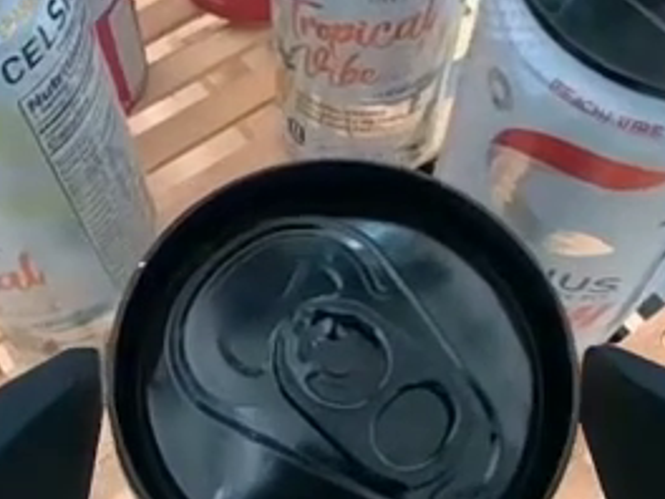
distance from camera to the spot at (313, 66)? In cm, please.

24cm

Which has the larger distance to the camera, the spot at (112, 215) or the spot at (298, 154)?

The spot at (298, 154)

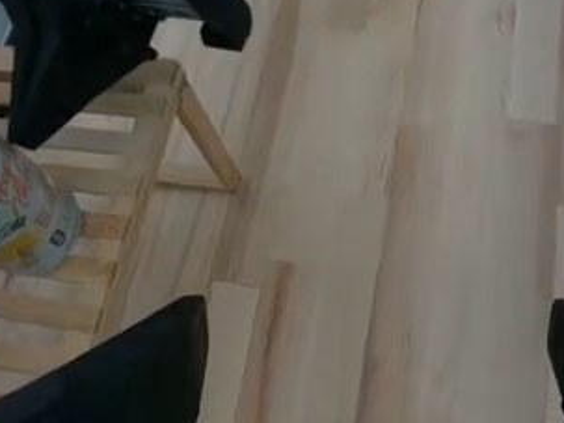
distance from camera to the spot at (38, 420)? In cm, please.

6cm

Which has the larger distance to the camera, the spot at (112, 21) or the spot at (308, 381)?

The spot at (308, 381)

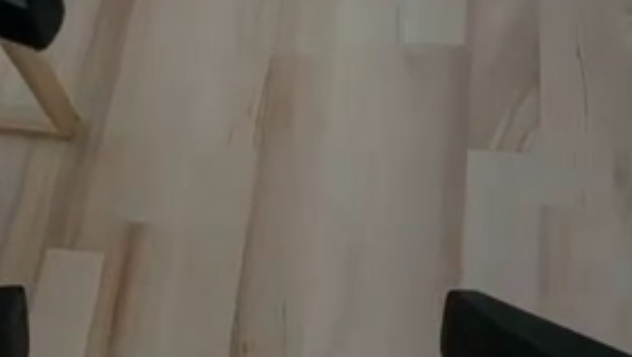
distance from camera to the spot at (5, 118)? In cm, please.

51cm

